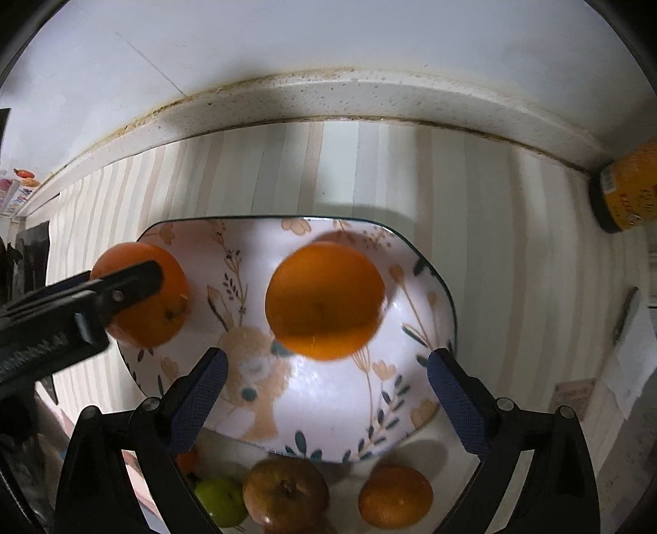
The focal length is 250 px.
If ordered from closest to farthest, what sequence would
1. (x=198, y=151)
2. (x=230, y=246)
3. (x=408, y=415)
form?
(x=408, y=415)
(x=230, y=246)
(x=198, y=151)

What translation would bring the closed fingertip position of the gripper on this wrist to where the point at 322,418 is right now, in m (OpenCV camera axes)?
(-0.005, 0.059, 0.027)

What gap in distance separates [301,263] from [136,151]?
271 millimetres

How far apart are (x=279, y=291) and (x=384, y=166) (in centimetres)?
11.7

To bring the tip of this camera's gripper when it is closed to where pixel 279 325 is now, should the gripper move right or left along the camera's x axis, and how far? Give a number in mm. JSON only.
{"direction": "left", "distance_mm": 26}

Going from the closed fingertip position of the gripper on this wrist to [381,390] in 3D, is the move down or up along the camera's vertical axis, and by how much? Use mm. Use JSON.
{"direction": "down", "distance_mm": 36}

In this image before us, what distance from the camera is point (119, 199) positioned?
0.214m

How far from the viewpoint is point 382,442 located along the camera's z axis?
0.135 m

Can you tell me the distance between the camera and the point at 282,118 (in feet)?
0.596

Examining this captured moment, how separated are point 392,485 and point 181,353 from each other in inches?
7.44

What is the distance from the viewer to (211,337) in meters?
0.176

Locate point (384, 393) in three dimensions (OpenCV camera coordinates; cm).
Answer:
(3.7, 7.4, 15.1)

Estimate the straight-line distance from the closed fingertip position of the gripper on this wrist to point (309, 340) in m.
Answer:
0.016

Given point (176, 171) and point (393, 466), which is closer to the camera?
point (393, 466)

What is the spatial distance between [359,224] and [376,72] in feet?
0.368

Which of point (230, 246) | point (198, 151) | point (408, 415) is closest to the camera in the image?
point (408, 415)

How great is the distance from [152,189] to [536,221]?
0.351 meters

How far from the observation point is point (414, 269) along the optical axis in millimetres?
138

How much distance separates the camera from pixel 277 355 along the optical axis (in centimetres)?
16.6

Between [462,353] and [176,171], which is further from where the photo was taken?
[176,171]

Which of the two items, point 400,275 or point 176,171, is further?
point 176,171

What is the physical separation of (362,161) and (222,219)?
0.107 m

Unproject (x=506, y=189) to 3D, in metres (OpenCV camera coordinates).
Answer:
(0.138, -0.070, 0.151)

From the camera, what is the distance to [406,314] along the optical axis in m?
0.150

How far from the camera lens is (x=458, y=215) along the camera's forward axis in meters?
0.158

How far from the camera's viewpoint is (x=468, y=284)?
15.5cm

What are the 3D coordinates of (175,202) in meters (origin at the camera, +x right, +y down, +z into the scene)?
(-0.140, -0.071, 0.196)
